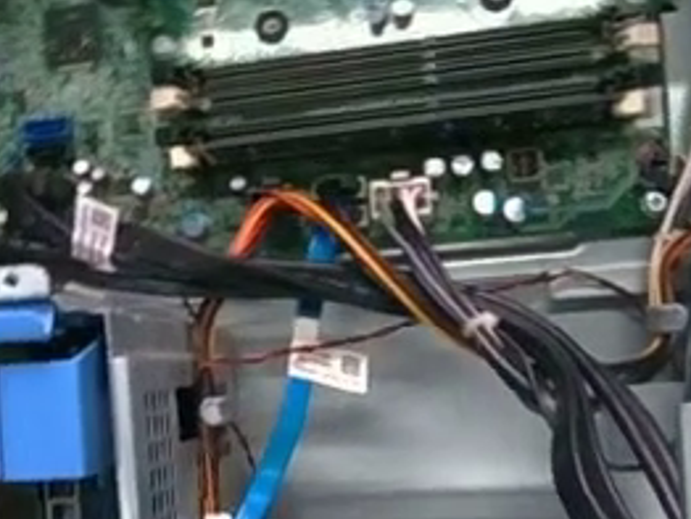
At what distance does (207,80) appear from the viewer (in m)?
0.368

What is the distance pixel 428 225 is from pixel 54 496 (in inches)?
6.92

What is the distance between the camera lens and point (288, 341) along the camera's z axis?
0.327 m

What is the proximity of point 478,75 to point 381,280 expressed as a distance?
0.285 ft

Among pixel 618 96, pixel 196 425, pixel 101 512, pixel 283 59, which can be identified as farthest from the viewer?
pixel 283 59

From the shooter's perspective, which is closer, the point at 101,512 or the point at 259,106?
the point at 101,512

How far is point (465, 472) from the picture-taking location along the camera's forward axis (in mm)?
372

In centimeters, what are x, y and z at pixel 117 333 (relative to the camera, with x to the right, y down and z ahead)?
(-5.4, 1.7, 24.4)

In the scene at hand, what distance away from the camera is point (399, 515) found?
0.373 m

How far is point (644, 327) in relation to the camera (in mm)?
364

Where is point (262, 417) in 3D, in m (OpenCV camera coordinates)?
(-0.030, 0.057, 0.377)

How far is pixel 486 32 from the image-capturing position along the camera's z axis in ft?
1.182

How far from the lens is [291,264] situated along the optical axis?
315mm

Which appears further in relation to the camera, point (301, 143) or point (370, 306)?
point (301, 143)

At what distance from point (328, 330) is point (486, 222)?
2.89 inches

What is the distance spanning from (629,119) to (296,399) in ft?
0.459

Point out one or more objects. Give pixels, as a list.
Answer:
- blue ribbon cable (278,449)

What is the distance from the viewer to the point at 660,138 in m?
0.357
